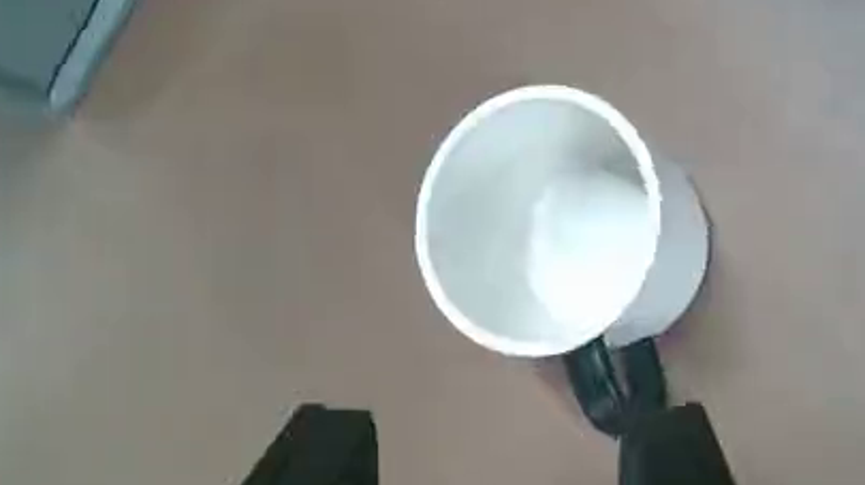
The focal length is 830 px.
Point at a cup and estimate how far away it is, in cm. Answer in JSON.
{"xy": [560, 231], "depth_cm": 37.5}
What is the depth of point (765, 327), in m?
0.332
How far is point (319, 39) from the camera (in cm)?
46.4
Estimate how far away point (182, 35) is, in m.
0.512
